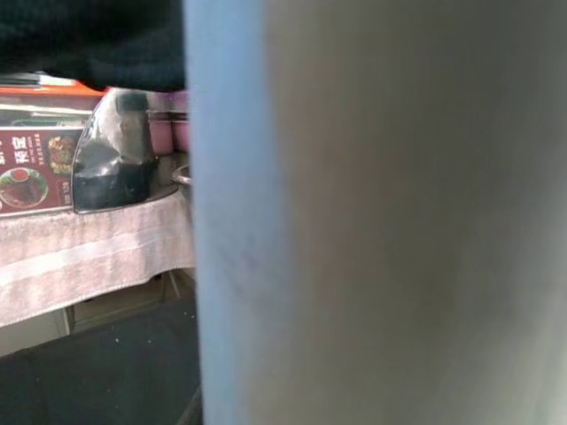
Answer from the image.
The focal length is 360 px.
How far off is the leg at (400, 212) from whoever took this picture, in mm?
66 mm

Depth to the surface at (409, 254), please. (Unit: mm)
68 mm

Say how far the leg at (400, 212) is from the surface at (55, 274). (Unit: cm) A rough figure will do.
65 cm

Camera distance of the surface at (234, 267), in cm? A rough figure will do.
7 cm

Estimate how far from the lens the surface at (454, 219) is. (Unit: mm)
64 mm

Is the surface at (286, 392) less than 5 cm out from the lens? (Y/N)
N

